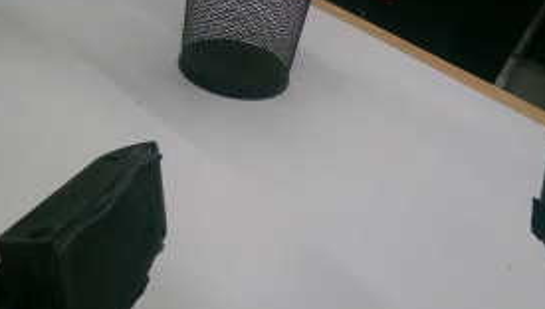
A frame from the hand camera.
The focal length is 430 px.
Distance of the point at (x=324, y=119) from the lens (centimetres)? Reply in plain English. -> The point at (x=324, y=119) sits 30 cm from the camera.
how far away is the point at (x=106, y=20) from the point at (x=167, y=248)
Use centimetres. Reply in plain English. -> Taking depth into account, the point at (x=167, y=248) and the point at (x=106, y=20) are 23 cm apart.
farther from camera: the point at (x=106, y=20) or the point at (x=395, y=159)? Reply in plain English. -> Between the point at (x=106, y=20) and the point at (x=395, y=159), the more distant from the lens is the point at (x=106, y=20).
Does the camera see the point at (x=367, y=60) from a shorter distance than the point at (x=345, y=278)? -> no
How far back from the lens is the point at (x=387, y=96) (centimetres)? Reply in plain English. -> Looking through the camera, the point at (x=387, y=96) is about 35 cm away.
